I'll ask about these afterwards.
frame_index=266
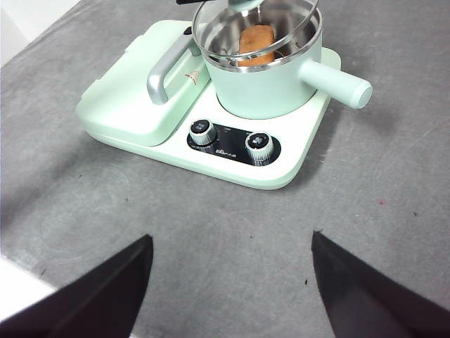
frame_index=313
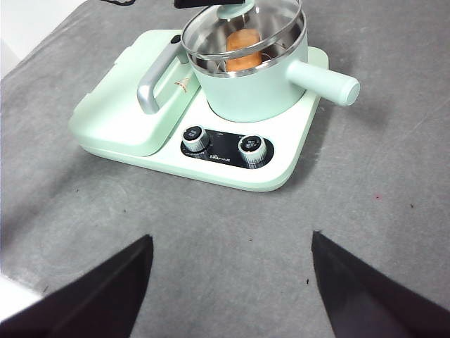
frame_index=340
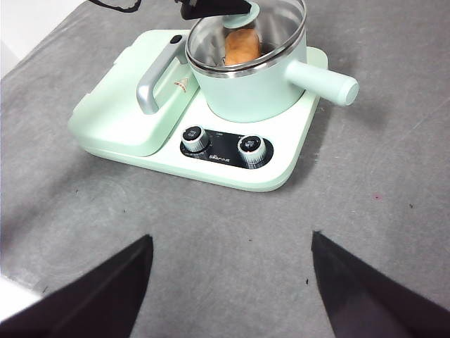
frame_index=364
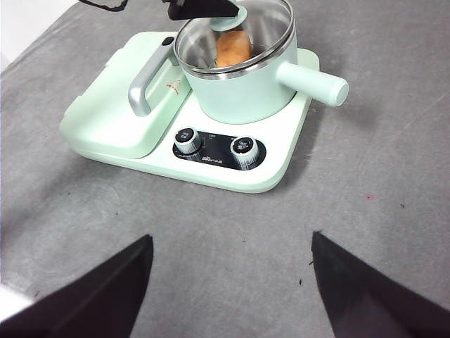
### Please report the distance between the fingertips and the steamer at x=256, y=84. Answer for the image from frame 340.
290mm

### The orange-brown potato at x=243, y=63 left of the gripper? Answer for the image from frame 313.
no

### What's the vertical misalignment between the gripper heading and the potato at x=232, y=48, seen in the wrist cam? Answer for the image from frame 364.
up: 68mm

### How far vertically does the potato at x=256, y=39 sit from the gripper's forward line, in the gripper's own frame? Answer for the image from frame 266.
up: 78mm

